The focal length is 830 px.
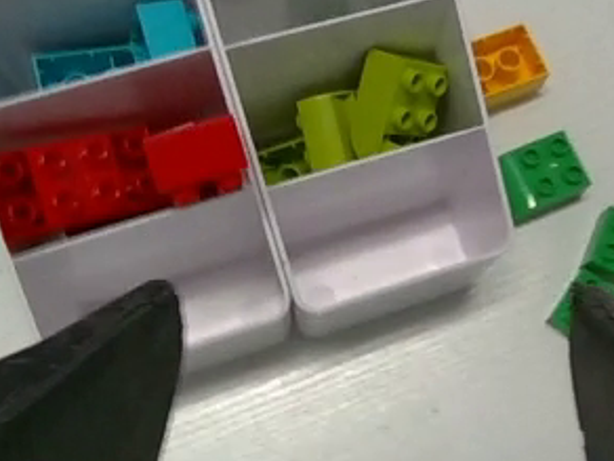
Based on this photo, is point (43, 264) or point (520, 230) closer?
point (43, 264)

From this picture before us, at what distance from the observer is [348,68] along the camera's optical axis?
355 mm

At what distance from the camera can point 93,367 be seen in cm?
11.3

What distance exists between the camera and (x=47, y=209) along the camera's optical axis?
31.6 centimetres

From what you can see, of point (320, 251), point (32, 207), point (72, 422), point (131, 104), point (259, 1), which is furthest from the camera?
point (320, 251)

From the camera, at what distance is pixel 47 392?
0.099 m

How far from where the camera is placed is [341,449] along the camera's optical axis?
38.4 cm

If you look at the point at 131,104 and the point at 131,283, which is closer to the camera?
the point at 131,104

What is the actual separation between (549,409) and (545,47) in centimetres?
19.4

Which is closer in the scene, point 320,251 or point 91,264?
point 91,264

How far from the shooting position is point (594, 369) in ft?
0.413

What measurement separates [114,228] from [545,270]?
0.210 metres

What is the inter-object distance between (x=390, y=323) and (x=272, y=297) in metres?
0.058

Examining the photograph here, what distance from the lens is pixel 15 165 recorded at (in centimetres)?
31.1

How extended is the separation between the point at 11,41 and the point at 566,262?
0.897 feet

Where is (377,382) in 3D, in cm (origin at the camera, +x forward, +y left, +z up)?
(39.1, -3.4, -7.1)

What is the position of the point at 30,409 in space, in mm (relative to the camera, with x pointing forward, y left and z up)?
(95, 30, -20)

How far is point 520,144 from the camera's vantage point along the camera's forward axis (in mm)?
424

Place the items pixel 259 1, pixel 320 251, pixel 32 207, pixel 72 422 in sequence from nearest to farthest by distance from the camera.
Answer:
pixel 72 422
pixel 32 207
pixel 259 1
pixel 320 251

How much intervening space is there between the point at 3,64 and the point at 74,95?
6.5 cm

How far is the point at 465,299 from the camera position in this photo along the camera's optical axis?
0.401 metres

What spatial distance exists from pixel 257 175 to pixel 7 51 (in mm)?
122

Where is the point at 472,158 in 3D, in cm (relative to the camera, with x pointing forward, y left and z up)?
(35.5, -7.2, 3.1)
